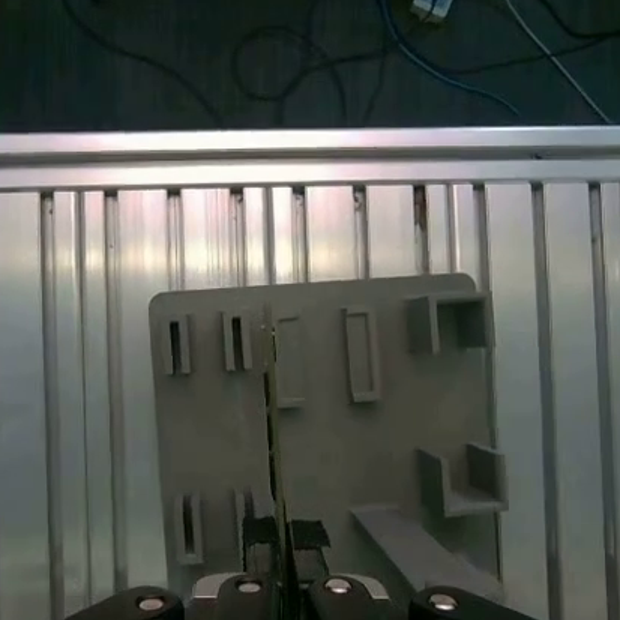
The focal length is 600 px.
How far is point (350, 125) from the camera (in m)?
1.219
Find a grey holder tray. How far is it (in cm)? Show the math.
Pixel: (389, 458)
Edge pixels: (162, 456), (490, 435)
Apparent size = √((490 − 162)² + (456 − 435)²) = 329 px
True size ≈ 20.6 cm
Distance from the camera = focal length × true size ÷ apparent size = 600 × 20.6 ÷ 329 = 37.6 cm
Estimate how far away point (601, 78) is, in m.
1.256
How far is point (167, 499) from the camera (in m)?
0.362
